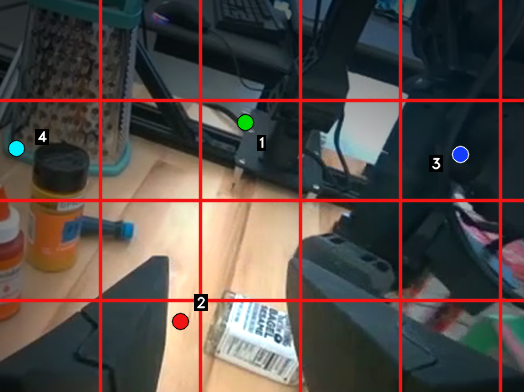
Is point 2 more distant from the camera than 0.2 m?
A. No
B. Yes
B
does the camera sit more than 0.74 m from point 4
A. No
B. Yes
A
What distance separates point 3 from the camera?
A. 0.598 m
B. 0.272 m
B
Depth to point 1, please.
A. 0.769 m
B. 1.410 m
A
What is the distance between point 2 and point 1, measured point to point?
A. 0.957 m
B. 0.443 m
B
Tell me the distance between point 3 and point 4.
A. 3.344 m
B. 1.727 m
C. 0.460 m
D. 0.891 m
C
